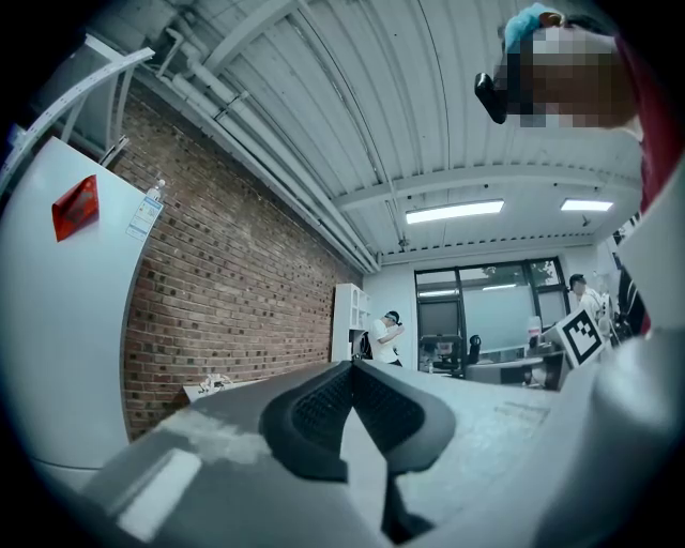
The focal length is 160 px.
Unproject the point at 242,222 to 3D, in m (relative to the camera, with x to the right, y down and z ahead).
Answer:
(-0.860, -0.454, 1.168)

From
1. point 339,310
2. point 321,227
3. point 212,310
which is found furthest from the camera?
point 339,310

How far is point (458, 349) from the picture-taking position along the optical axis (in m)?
2.548

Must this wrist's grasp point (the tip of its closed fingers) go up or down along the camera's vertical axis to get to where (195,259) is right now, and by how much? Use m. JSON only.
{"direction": "up", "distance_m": 0.167}

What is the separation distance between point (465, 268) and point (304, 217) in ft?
10.633

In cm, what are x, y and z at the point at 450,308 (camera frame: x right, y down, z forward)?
(206.8, 63.9, 288.1)

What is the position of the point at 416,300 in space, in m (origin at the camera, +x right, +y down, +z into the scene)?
(1.405, 0.468, 3.060)

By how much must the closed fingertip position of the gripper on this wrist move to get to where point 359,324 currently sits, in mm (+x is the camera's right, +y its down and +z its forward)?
(182, 667, 2249)

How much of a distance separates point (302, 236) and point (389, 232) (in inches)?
60.86

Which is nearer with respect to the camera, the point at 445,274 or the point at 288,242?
the point at 288,242

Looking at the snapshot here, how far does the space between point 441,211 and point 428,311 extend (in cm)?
214.4

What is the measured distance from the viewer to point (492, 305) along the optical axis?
249.2 cm

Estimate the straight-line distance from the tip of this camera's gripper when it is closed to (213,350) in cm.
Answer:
125.6

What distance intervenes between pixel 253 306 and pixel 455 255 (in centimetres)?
335.9

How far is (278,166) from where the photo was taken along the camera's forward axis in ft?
3.910

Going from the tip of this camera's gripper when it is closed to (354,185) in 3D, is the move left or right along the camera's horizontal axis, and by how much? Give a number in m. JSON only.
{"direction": "right", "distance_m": 0.096}

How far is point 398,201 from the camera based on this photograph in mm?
1991

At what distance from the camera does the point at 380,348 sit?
2034mm

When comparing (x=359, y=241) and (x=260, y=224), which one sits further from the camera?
(x=359, y=241)

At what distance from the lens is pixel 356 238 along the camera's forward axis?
88.70 inches

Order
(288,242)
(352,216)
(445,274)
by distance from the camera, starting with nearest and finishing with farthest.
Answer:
(288,242) < (352,216) < (445,274)

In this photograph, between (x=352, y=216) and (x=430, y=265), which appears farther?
(x=430, y=265)

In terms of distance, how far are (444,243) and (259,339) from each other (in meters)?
3.340

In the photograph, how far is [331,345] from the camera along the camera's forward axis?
215.7cm

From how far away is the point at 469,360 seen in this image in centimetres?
195.8

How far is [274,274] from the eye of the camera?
1.449m

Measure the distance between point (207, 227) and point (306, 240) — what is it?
114.9 cm
